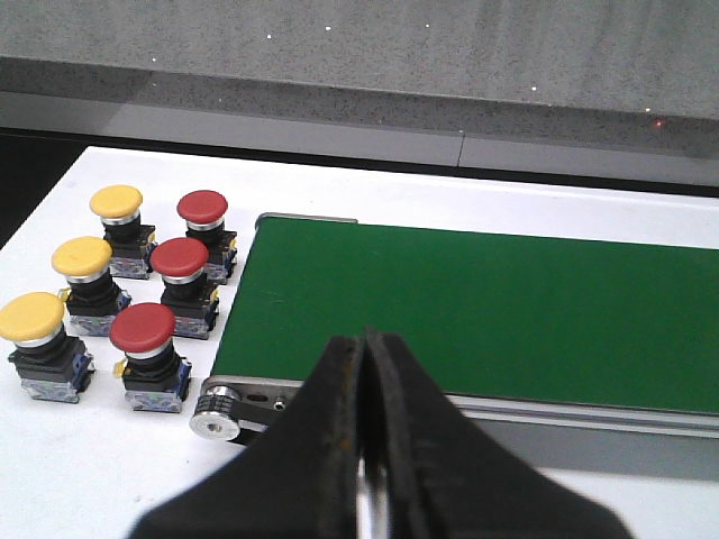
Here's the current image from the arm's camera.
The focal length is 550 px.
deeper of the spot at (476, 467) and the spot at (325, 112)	The spot at (325, 112).
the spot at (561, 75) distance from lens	0.588 m.
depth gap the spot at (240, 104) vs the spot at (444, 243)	0.153 m.
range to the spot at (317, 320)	0.355 m.
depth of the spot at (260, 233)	0.417 m.
